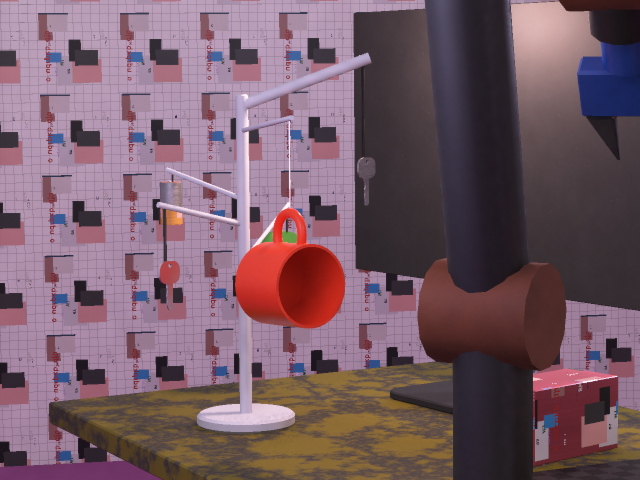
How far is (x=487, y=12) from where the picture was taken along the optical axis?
136.1cm

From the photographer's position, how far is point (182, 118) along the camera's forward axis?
5.058 m

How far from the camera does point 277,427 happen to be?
1.929 m

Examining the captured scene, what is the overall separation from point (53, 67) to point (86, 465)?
117.7 cm

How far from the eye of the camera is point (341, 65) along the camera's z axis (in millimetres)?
1928

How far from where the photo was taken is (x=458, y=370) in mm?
1446

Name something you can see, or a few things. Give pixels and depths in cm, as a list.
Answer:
- battery [171, 197]: 199.7 cm

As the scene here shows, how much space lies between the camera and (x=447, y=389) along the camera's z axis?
2.122 meters

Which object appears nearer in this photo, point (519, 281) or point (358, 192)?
point (519, 281)

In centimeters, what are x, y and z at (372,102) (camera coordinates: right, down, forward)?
(6.9, -18.0, 224.1)

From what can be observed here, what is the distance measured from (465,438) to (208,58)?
12.165ft

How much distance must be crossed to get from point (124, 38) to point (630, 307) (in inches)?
130.98

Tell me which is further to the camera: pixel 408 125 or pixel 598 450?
pixel 408 125

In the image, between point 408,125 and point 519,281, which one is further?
point 408,125

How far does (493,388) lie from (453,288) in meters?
0.090

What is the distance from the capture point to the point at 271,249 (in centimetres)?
177.8

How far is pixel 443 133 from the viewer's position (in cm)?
140.0

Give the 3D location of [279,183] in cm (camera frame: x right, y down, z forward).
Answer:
(-12.2, -17.0, 513.0)
